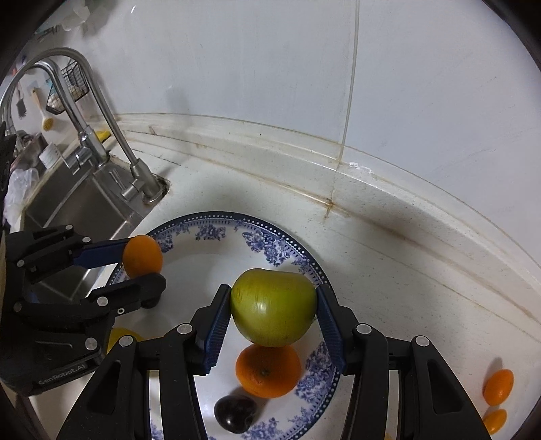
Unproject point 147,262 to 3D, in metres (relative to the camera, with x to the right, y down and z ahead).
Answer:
(-0.084, 0.020, 0.121)

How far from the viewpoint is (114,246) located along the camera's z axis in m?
0.119

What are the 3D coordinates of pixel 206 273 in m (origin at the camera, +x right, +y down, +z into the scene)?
(-0.057, 0.034, 0.169)

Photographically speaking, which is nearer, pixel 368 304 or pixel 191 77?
pixel 368 304

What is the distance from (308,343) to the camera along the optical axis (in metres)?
0.130

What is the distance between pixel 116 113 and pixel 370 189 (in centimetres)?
54.0

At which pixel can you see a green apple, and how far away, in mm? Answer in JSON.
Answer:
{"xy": [273, 306], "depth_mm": 97}

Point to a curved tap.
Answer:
(105, 110)

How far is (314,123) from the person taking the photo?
6.24 inches

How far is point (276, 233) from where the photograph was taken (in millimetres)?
175

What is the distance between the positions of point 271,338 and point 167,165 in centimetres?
27.7

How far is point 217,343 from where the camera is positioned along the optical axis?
0.081 meters

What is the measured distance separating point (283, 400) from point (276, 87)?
0.241 metres

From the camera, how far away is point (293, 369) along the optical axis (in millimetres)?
105

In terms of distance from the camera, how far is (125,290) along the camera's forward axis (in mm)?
98

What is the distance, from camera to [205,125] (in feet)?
0.738

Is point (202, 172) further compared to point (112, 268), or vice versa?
point (202, 172)

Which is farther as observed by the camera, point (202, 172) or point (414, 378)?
point (202, 172)
